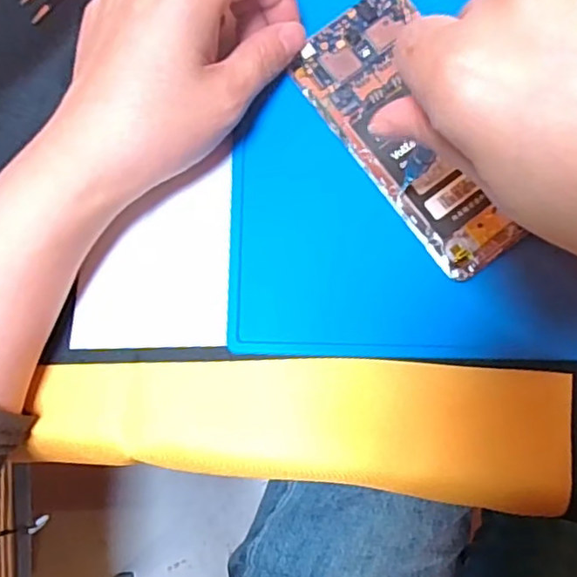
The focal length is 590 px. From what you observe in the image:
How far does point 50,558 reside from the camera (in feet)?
3.32

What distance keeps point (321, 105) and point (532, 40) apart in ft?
0.52

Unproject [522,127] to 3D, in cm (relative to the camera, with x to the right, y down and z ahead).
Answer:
(6.2, -4.0, 16.0)

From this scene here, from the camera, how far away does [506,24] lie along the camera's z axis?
0.16 metres

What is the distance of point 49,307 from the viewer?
27.5 cm

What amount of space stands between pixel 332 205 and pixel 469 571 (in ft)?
1.18

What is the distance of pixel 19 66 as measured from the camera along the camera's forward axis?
1.091 ft

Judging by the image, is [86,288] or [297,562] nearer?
[86,288]

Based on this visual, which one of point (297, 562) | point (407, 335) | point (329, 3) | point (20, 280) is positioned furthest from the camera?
point (297, 562)

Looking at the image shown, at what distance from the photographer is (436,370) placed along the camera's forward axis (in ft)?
0.91

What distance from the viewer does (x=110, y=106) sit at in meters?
0.26

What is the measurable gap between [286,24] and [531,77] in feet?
0.56

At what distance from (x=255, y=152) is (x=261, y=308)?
7.8 centimetres

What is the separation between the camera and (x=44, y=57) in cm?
33.3

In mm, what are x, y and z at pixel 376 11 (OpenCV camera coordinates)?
(45, -133, 317)

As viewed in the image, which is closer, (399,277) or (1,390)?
(1,390)

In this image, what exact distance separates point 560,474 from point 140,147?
0.24 metres

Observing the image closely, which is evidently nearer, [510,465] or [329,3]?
[510,465]

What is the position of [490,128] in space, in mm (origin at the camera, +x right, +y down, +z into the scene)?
(55, -41, 164)

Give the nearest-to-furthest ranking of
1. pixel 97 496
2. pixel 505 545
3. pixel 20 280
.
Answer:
pixel 20 280 < pixel 505 545 < pixel 97 496

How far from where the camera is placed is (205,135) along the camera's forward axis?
0.28 meters

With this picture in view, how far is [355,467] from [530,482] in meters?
0.08

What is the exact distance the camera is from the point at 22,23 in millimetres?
339
